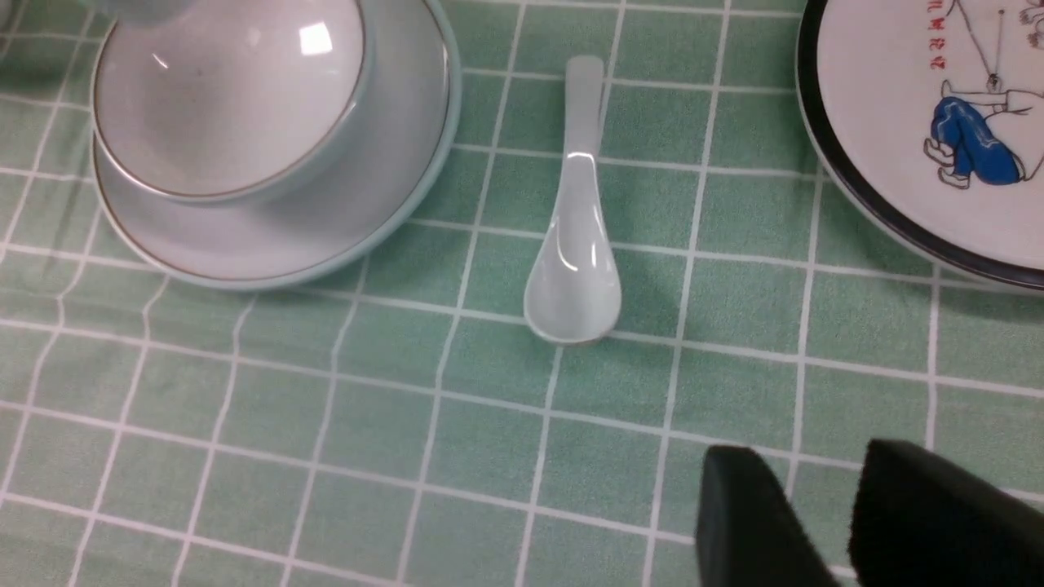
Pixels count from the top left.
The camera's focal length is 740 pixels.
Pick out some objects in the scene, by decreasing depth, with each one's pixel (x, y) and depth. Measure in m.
green checkered tablecloth: [395, 417]; 0.310 m
white plate with black rim: [928, 115]; 0.303 m
white ceramic spoon: [572, 295]; 0.291 m

